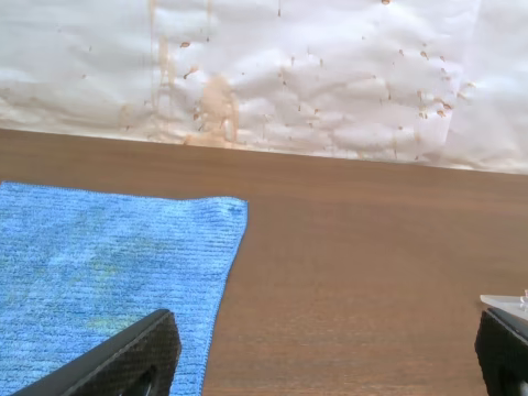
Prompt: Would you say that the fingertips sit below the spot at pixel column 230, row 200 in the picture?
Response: Yes

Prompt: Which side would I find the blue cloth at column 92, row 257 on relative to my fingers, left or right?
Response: Left

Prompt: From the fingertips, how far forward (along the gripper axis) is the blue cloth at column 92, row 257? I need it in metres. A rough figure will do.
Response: 0.19 m

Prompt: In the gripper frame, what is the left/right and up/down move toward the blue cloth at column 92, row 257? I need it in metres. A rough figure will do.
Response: Left: 0.23 m; down: 0.13 m

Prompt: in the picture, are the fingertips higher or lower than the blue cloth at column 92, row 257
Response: Lower

